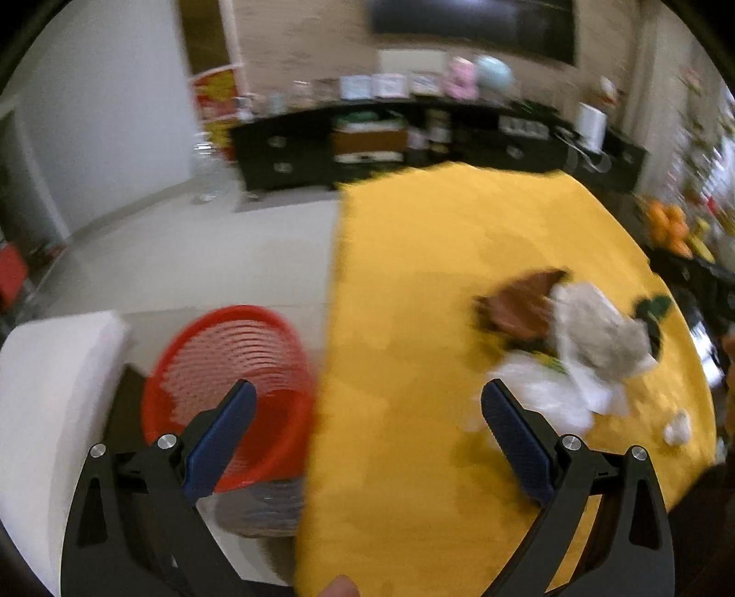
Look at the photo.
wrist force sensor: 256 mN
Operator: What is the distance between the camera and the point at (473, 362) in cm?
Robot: 24.1
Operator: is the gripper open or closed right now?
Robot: the gripper is open.
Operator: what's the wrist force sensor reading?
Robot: 256 mN
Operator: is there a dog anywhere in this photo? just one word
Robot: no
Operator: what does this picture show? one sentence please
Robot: a blurry view of a room from behind a black gripper, with a yellow-covered table holding some plastic bags, a red basket on the left, and a dark cabinet with a screen above it at the back.
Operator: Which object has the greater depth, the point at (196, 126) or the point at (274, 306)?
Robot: point at (196, 126)
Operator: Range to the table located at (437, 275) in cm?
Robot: 31.7
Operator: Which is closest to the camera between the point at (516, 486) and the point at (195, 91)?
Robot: point at (516, 486)
